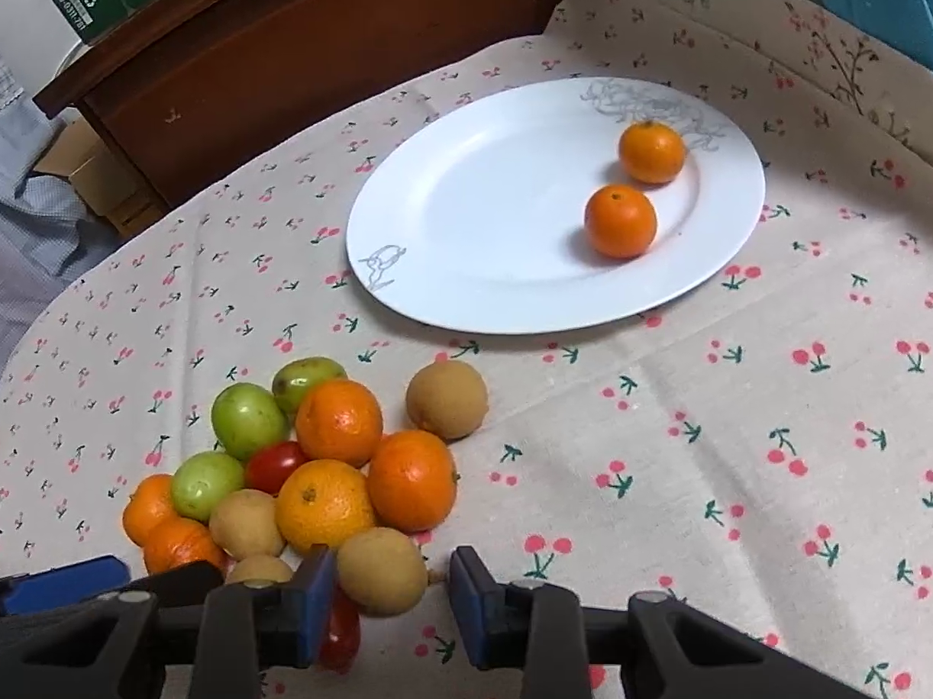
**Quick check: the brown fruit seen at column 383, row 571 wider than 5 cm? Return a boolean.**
False

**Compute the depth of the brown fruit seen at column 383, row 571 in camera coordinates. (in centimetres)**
Approx. 15.8 cm

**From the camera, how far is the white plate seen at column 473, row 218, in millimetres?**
Approx. 258 mm

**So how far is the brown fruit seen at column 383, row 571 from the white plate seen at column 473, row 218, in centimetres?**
Approx. 17.7 cm

